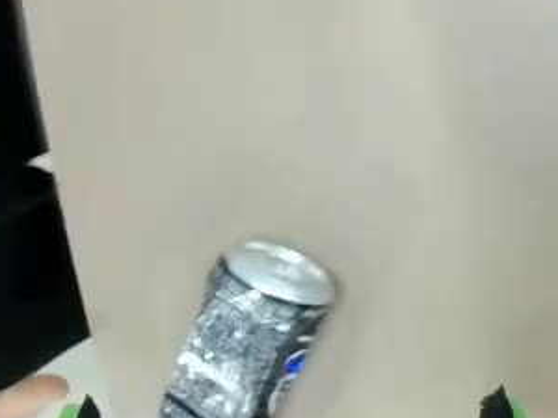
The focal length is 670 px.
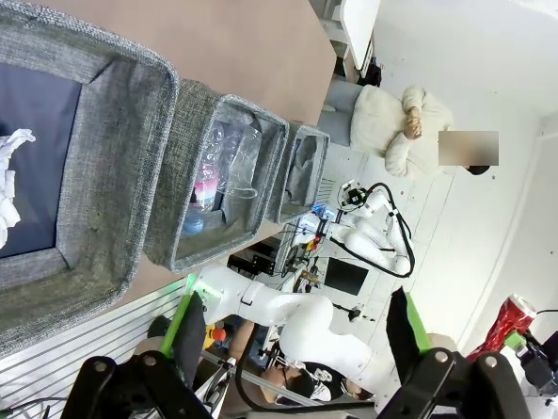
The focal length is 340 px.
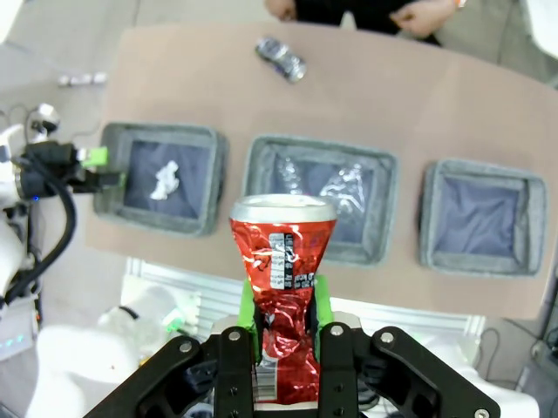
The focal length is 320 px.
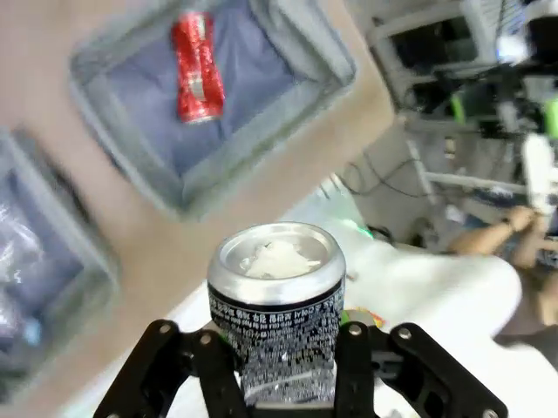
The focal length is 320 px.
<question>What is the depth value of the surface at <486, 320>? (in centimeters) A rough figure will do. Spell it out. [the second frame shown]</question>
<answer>two hundred ninety-two centimetres</answer>
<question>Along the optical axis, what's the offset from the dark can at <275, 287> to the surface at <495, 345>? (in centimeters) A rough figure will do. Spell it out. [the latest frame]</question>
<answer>twenty centimetres</answer>
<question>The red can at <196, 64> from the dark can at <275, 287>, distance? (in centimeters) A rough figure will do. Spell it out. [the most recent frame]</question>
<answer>thirty-one centimetres</answer>
